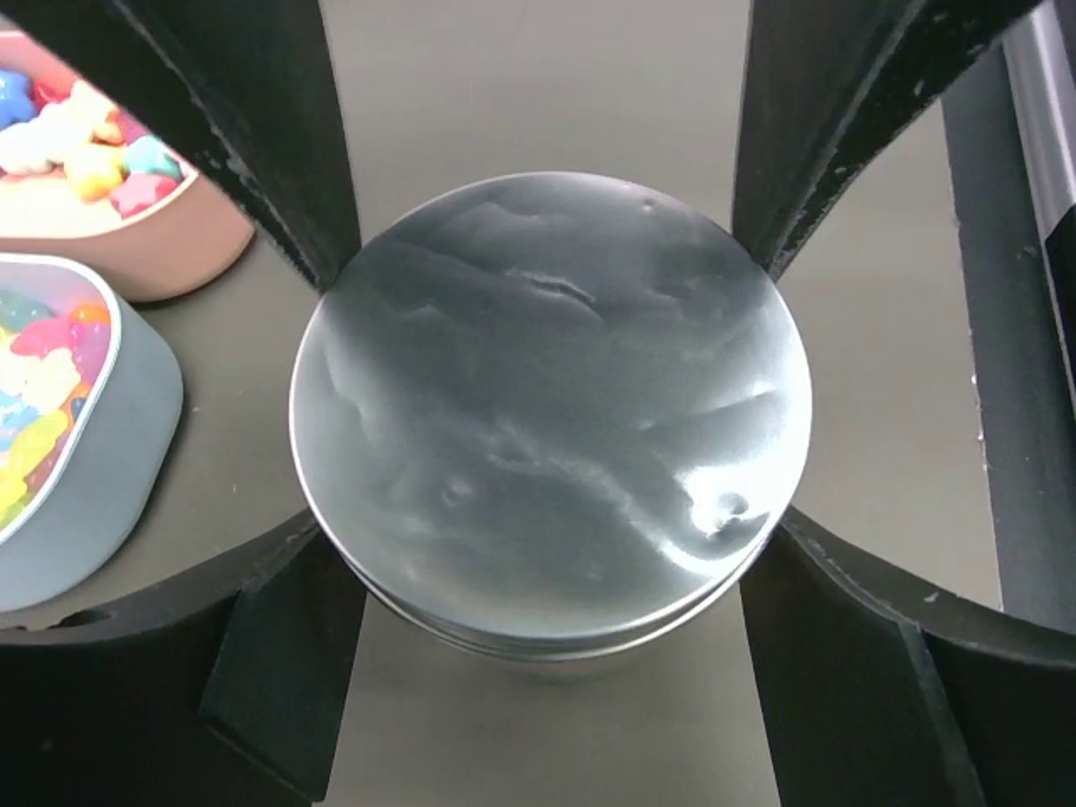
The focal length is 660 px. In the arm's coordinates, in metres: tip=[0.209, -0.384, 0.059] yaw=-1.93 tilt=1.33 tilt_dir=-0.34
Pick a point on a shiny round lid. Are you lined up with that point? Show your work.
Shiny round lid: pixel (547, 412)
Spot straight below the gripper: (550, 489)
Error right in the image ≈ 0.005 m
Error up in the image ≈ -0.007 m, ignoring height (the point only appears above the landing spot because of the viewpoint)
Image right, in the arm's axes = (cos(yaw), sin(yaw)) = (cos(-1.93), sin(-1.93)) = (-0.352, -0.936)
Image up, in the arm's axes = (-sin(yaw), cos(yaw)) = (0.936, -0.352)
Move = error right × image right + error up × image up = 0.005 × (-0.352, -0.936) + (-0.007) × (0.936, -0.352) = (-0.008, -0.002) m
Target = tip + move = (0.209, -0.384) + (-0.008, -0.002) = (0.201, -0.386) m
Length of the move = √((-0.008)² + (-0.002)²) = 0.008 m
Lined up (within 0.02 m)? 0.008 < 0.02, so yes
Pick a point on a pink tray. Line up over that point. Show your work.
Pink tray: pixel (177, 253)
Spot straight below the gripper: (550, 489)
Error right in the image ≈ -0.131 m
Error up in the image ≈ 0.096 m
Image right, in the arm's axes = (cos(yaw), sin(yaw)) = (cos(-1.93), sin(-1.93)) = (-0.352, -0.936)
Image up, in the arm's axes = (-sin(yaw), cos(yaw)) = (0.936, -0.352)
Move = error right × image right + error up × image up = -0.131 × (-0.352, -0.936) + 0.096 × (0.936, -0.352) = (0.136, 0.089) m
Target = tip + move = (0.209, -0.384) + (0.136, 0.089) = (0.345, -0.295) m
Length of the move = √(0.136² + 0.089²) = 0.163 m
Lined up before moving (within 0.02 m)? 0.163 ≥ 0.02, so no
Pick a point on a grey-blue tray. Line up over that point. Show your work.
Grey-blue tray: pixel (125, 446)
Spot straight below the gripper: (550, 489)
Error right in the image ≈ -0.128 m
Error up in the image ≈ 0.025 m
Image right, in the arm's axes = (cos(yaw), sin(yaw)) = (cos(-1.93), sin(-1.93)) = (-0.352, -0.936)
Image up, in the arm's axes = (-sin(yaw), cos(yaw)) = (0.936, -0.352)
Move = error right × image right + error up × image up = -0.128 × (-0.352, -0.936) + 0.025 × (0.936, -0.352) = (0.068, 0.111) m
Target = tip + move = (0.209, -0.384) + (0.068, 0.111) = (0.277, -0.273) m
Length of the move = √(0.068² + 0.111²) = 0.130 m
Lined up before moving (within 0.02 m)? 0.130 ≥ 0.02, so no
